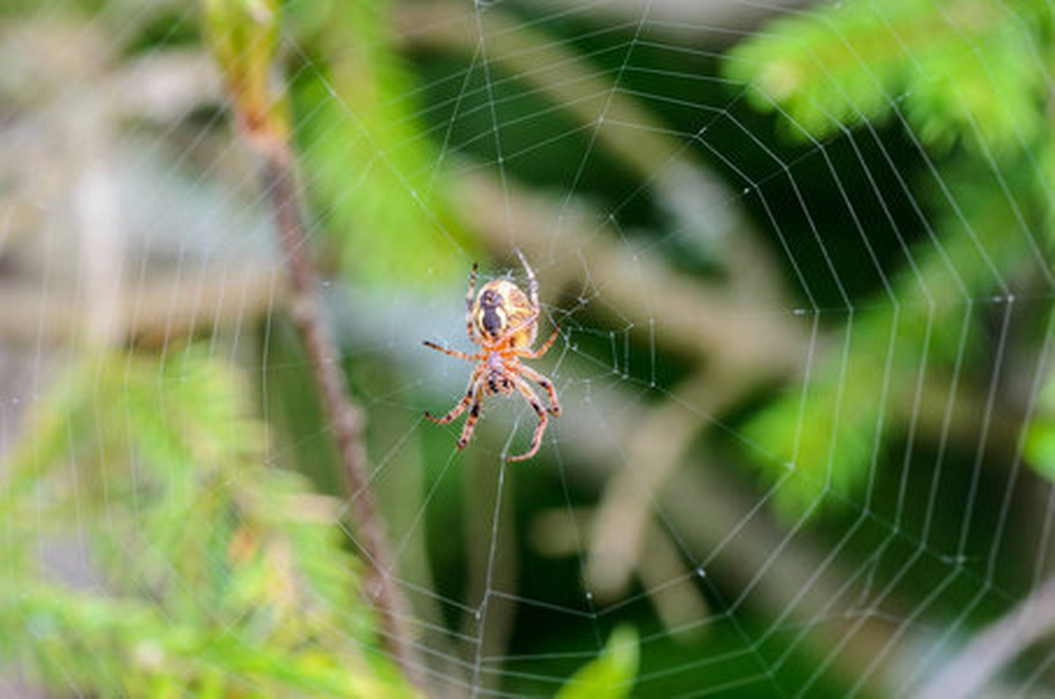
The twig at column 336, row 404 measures 3 millimeters across.
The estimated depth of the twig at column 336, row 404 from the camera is 254 millimeters.
